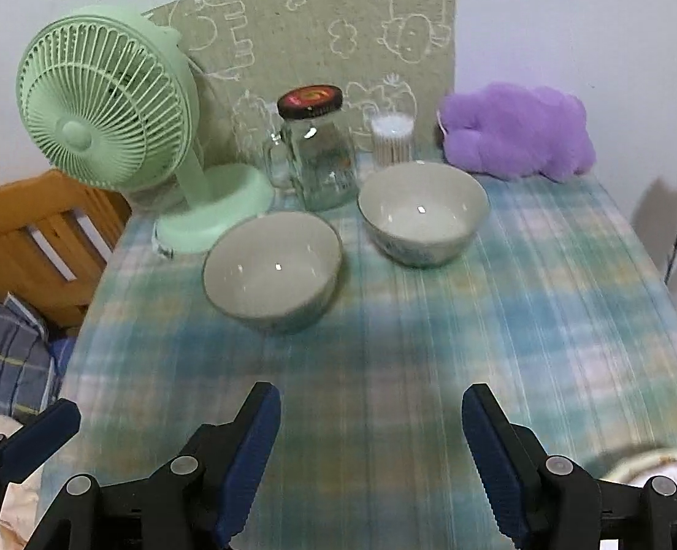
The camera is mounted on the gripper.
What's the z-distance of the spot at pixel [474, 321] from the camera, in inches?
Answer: Around 13.0 inches.
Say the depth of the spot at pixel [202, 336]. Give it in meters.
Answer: Looks like 0.360 meters.
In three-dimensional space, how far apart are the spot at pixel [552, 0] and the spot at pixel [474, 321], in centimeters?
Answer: About 43.5 centimeters, straight-line.
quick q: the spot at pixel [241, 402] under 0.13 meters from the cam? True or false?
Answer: False
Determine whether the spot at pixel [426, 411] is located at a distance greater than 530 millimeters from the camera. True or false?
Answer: False
